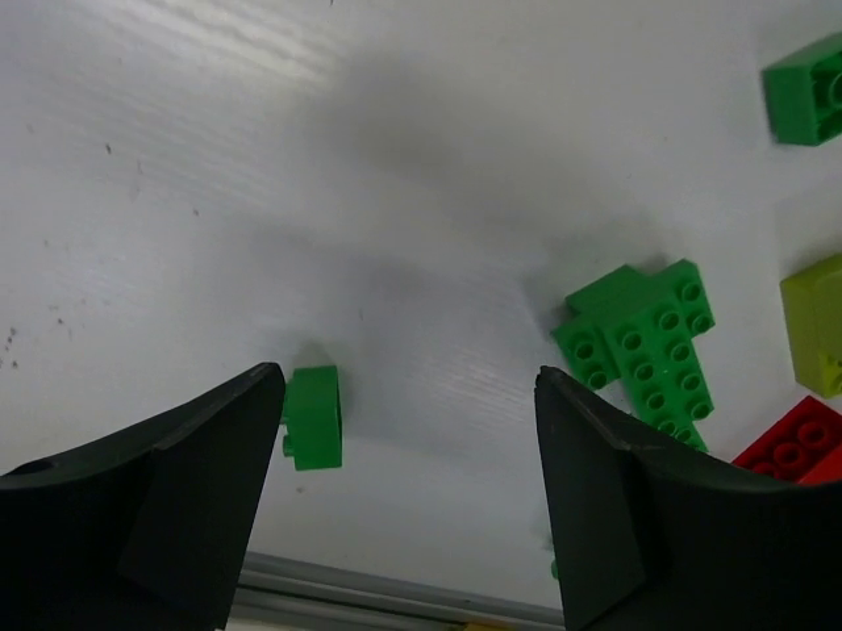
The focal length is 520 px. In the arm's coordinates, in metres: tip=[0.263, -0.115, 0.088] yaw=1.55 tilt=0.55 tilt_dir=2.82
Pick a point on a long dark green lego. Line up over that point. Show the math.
Long dark green lego: pixel (311, 406)
Where the gripper would land: (376, 297)
Offset right in the image ~ -0.028 m
Offset up in the image ~ -0.034 m
Image right, in the arm's axes = (cos(yaw), sin(yaw)) = (cos(1.55), sin(1.55)) = (0.021, 1.000)
Image up, in the arm's axes = (-sin(yaw), cos(yaw)) = (-1.000, 0.021)
Move = offset right * image right + offset up * image up = -0.028 * (0.021, 1.000) + (-0.034) * (-1.000, 0.021) = (0.033, -0.029) m
Target = tip + move = (0.263, -0.115) + (0.033, -0.029) = (0.296, -0.144) m
Length of the move = sqrt(0.033**2 + (-0.029)**2) = 0.044 m
Lined up before the move (within 0.02 m)? 0.044 >= 0.02, so no
